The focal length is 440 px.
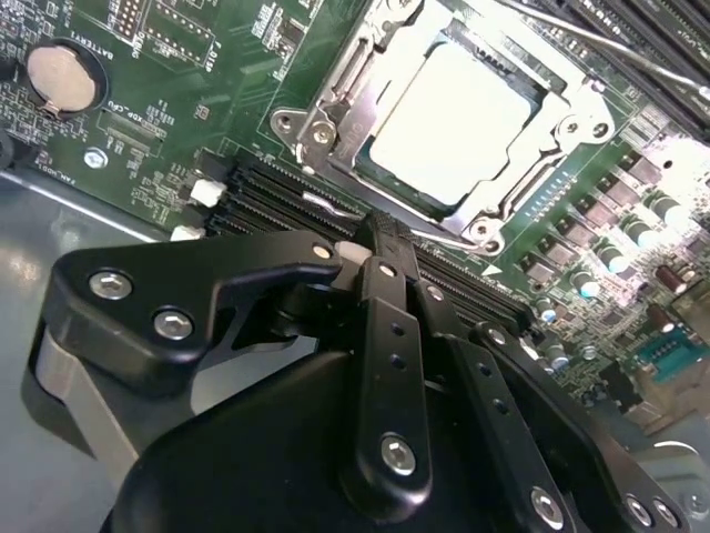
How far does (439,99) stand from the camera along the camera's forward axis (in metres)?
0.14

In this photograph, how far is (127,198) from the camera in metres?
0.17

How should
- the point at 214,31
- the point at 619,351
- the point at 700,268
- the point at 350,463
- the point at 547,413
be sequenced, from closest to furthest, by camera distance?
the point at 350,463 < the point at 547,413 < the point at 214,31 < the point at 700,268 < the point at 619,351

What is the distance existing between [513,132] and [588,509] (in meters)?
0.11

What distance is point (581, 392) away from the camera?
0.757 feet

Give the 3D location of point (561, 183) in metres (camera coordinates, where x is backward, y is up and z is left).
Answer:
(-0.163, 0.030, -0.078)

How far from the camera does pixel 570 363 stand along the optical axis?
0.716 feet

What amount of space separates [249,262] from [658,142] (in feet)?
0.49

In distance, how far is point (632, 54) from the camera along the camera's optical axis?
0.450 feet

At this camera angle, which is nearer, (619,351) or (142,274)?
(142,274)

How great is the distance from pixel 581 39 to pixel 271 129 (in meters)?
0.10

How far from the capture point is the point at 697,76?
140 mm

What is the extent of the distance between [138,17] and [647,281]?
21.7cm

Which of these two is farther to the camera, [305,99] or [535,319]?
[535,319]

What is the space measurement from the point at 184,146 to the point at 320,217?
2.14 inches

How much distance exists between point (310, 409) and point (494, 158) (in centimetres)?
11.4

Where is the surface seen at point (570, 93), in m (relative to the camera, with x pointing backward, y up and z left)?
(-0.143, 0.056, -0.071)

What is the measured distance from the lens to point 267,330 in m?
0.11

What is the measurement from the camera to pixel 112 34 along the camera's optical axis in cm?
13.4

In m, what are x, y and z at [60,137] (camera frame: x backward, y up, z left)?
(-0.152, 0.045, 0.102)

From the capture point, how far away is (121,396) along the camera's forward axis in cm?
6.6

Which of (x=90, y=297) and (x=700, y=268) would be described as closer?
(x=90, y=297)

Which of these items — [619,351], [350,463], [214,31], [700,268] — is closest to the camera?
[350,463]
